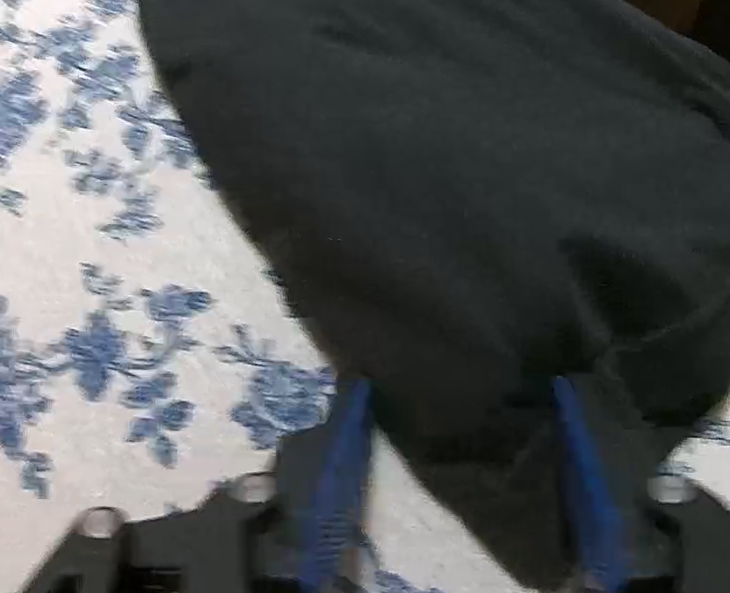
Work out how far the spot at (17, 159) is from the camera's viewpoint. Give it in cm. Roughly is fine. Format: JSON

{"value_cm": 17}

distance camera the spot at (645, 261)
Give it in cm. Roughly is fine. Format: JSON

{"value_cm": 14}

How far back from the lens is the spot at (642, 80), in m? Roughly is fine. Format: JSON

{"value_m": 0.20}

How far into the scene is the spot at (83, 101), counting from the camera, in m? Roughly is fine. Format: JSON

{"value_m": 0.19}

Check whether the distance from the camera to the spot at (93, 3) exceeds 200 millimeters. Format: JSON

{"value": true}

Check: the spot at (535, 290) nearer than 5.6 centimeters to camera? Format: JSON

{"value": false}

